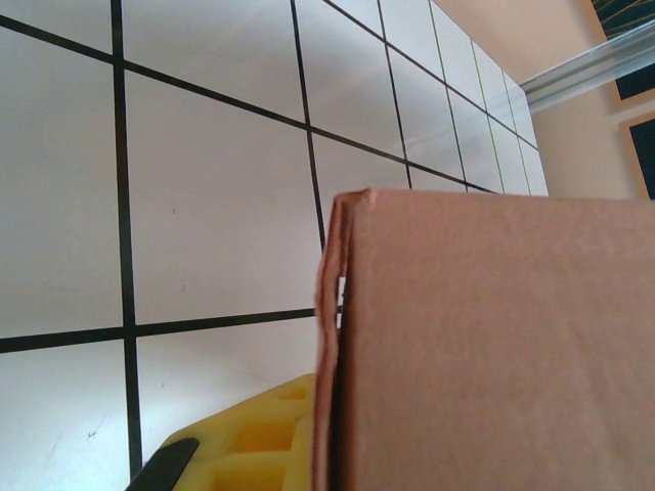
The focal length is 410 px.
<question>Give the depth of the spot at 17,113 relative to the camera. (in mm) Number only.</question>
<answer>124</answer>
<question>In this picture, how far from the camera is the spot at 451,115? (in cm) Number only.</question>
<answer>38.1</answer>
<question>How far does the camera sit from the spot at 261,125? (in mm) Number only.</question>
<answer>198</answer>
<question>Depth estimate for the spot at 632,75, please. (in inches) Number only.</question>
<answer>22.8</answer>
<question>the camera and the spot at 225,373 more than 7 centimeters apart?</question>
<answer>yes</answer>
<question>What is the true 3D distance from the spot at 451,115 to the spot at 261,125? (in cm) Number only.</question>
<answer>24.6</answer>
